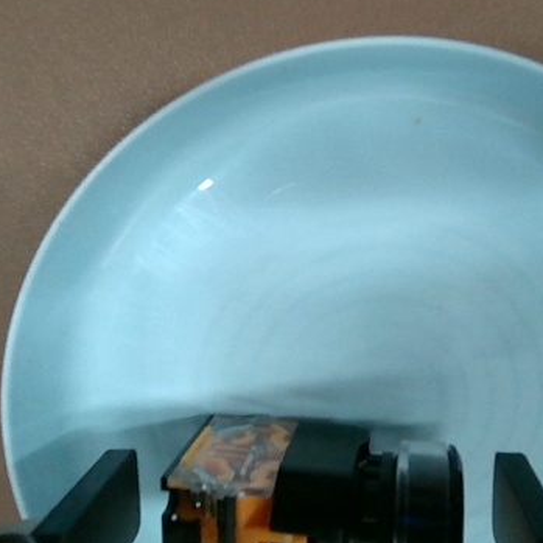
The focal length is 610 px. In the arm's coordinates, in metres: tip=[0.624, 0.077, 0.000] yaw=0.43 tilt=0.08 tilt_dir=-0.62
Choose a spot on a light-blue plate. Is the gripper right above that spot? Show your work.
Light-blue plate: pixel (405, 235)
Going straight down, the gripper lands at: (315, 485)
Gap right in the picture ~ 0.025 m
Gap up in the picture ~ 0.068 m
Picture right, in the arm's axes = (cos(yaw), sin(yaw)) = (cos(0.43), sin(0.43)) = (0.909, 0.417)
Picture up, in the arm's axes = (-sin(yaw), cos(yaw)) = (-0.417, 0.909)
Move = gap right * picture right + gap up * picture up = 0.025 * (0.909, 0.417) + 0.068 * (-0.417, 0.909) = (-0.006, 0.072) m
New position = tip + move = (0.624, 0.077) + (-0.006, 0.072) = (0.618, 0.149) m
Length of the move = sqrt((-0.006)**2 + 0.072**2) = 0.072 m
Lined up (within 0.02 m)? 0.072 >= 0.02, so no
